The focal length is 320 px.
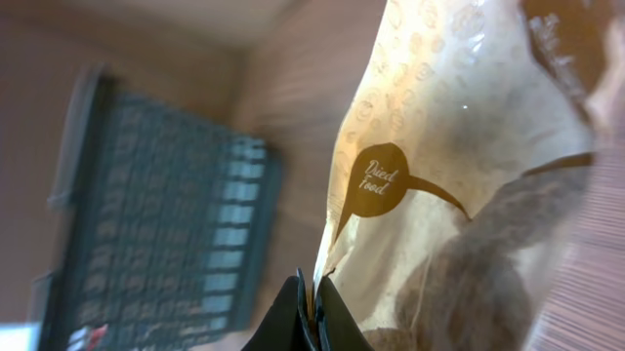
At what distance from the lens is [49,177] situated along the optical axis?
71.6 cm

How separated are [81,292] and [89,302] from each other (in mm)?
19

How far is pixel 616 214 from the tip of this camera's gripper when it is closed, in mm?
178

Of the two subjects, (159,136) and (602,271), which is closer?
(602,271)

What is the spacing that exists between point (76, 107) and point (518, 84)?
0.425 m

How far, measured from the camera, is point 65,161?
0.357m

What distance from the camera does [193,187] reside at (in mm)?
446

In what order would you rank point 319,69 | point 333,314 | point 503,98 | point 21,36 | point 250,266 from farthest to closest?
point 21,36, point 250,266, point 319,69, point 503,98, point 333,314

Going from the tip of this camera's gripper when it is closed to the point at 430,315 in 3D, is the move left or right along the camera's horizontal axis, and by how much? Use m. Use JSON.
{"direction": "right", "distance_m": 0.059}

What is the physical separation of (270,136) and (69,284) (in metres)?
0.357

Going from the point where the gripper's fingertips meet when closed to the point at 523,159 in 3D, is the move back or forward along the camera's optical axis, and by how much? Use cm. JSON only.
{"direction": "forward", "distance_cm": 5.9}

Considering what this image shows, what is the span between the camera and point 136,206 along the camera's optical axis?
40.8 cm

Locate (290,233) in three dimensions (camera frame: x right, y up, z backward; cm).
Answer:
(-2.7, -8.4, -45.1)

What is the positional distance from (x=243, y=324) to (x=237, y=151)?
0.940ft

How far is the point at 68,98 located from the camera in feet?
2.364

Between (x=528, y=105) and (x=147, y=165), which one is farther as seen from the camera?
(x=147, y=165)

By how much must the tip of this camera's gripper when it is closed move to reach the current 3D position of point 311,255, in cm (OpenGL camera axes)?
(0.2, -6.8, -30.4)

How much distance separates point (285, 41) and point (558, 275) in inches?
22.04

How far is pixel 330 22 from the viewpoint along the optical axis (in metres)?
0.469

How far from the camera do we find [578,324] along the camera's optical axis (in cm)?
17.1

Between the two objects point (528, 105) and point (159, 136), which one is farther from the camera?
point (159, 136)

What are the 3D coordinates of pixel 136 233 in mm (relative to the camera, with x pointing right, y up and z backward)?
(-227, -78, -413)

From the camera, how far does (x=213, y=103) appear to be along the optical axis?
2.837 ft

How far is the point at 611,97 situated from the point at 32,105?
934 millimetres

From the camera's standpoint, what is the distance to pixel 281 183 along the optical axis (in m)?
0.504

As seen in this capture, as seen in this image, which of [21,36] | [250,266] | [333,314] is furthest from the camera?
[21,36]

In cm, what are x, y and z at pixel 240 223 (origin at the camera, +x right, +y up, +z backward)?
(-10.8, -7.7, -49.6)
